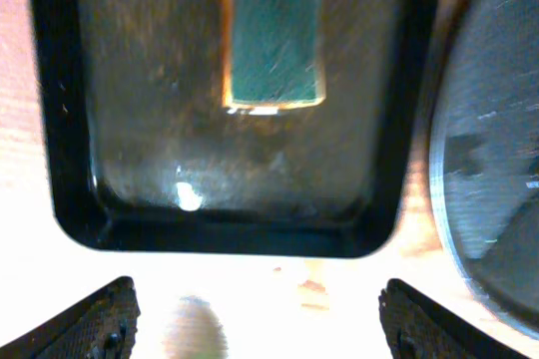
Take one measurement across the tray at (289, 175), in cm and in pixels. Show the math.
Actual size ≈ 19.0 cm
Edge pixels: (45, 128), (410, 128)
Size in pixels = 410 - 45 = 365 px
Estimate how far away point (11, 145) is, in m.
0.192
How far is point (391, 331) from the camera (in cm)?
9.1
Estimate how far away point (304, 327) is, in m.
0.247
